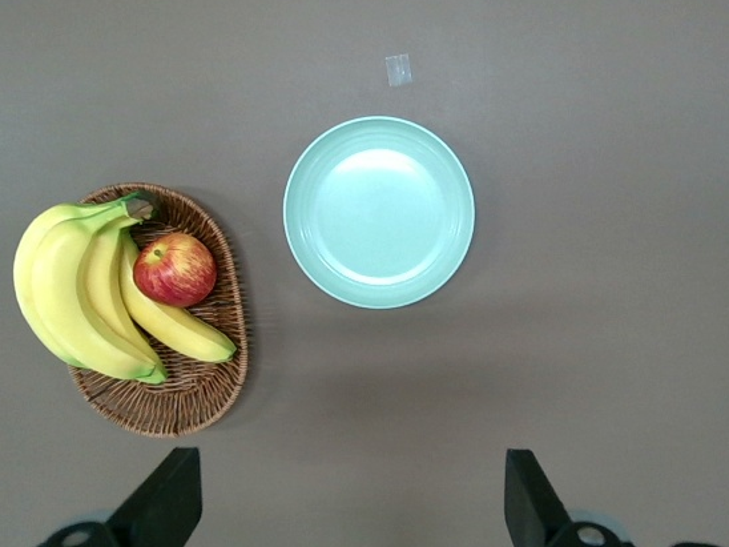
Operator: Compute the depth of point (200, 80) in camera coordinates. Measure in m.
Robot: about 0.552 meters
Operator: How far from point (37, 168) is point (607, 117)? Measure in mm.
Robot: about 620 millimeters
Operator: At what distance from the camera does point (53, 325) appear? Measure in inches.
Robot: about 19.1 inches
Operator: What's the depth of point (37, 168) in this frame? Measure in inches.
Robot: about 23.0 inches
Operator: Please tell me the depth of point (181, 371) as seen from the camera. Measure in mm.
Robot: about 591 millimeters
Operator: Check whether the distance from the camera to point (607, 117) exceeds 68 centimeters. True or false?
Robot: false
